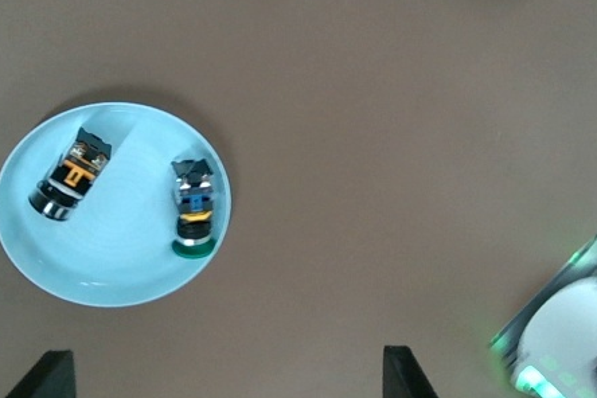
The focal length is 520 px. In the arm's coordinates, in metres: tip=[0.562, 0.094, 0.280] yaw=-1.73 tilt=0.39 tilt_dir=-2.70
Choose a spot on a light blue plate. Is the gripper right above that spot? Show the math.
Light blue plate: pixel (109, 256)
Where the gripper would land: (169, 103)
Gap right in the image ≈ -0.065 m
Gap up in the image ≈ -0.132 m
Image right, in the arm's axes = (cos(yaw), sin(yaw)) = (cos(-1.73), sin(-1.73)) = (-0.159, -0.987)
Image up, in the arm's axes = (-sin(yaw), cos(yaw)) = (0.987, -0.159)
Move = gap right * image right + gap up * image up = -0.065 * (-0.159, -0.987) + (-0.132) * (0.987, -0.159) = (-0.120, 0.085) m
Target = tip + move = (0.562, 0.094) + (-0.120, 0.085) = (0.442, 0.179) m
Distance to move = sqrt((-0.120)^2 + 0.085^2) = 0.147 m
Lined up (within 0.02 m)? 0.147 >= 0.02, so no
